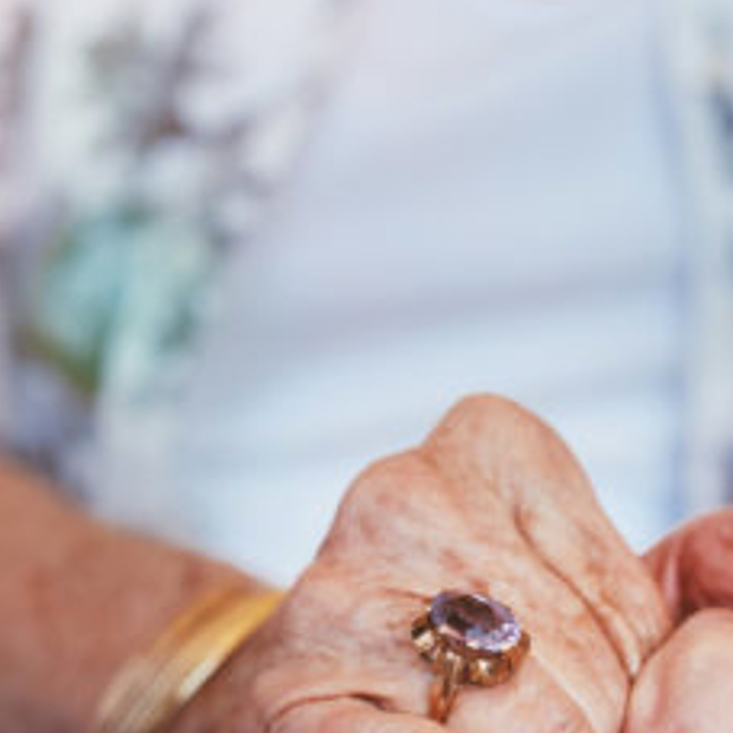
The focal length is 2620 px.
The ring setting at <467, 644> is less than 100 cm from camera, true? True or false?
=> True.
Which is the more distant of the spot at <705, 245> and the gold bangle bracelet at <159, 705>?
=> Farther: the spot at <705, 245>
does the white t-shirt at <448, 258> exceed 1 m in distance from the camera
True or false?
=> False.
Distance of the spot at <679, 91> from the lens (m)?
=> About 0.734 m.
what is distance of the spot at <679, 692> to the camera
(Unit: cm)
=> The spot at <679, 692> sits about 52.8 cm away.
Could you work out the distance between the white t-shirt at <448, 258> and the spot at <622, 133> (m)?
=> About 0.074 m apart.
